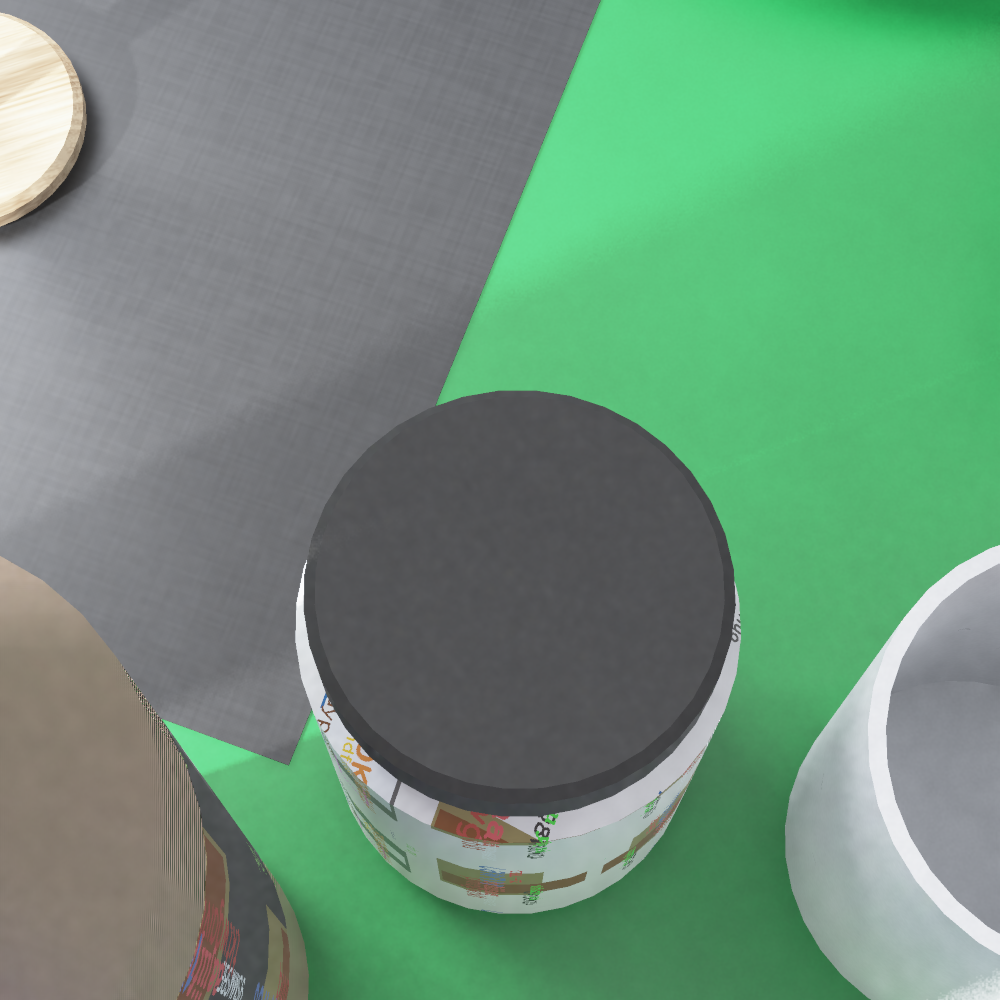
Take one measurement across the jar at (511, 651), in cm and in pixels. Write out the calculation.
Real span ≈ 7.4 cm
Edges: (318, 725), (732, 568)
Span in pixels = √((732 − 318)² + (725 − 568)²) = 443 px
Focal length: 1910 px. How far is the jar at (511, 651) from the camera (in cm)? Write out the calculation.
Distance from the camera = focal length × real span ÷ span in pixels = 1910 × 7.4 ÷ 443 = 31.9 cm
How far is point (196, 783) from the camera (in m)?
0.266
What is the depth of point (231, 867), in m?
0.284
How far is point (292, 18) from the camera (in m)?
0.475
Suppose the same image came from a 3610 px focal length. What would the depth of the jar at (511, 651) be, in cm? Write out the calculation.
Distance from the camera = focal length × real span ÷ span in pixels = 3610 × 7.4 ÷ 443 = 60.3 cm
